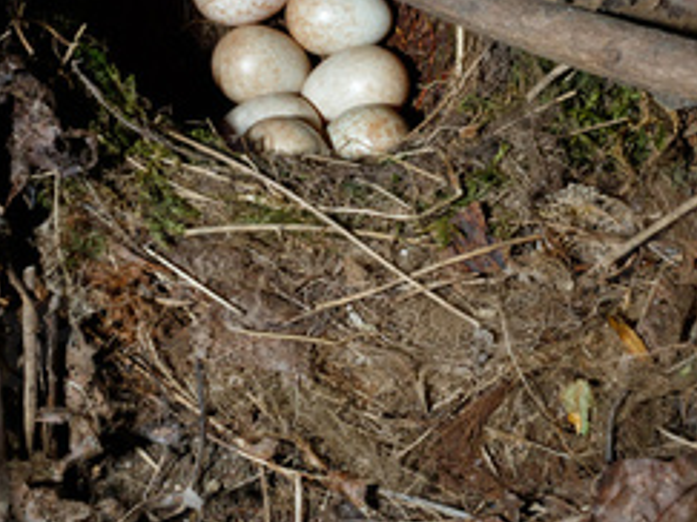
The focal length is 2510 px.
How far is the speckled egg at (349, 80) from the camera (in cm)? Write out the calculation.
Edges: (301, 93), (408, 73)
True size ≈ 2.2 cm
Size in the image = sqrt((408 - 301)^2 + (93 - 73)^2) = 109 px
Depth = focal length * true size / size in the image = 2510 * 2.2 / 109 = 50.7 cm
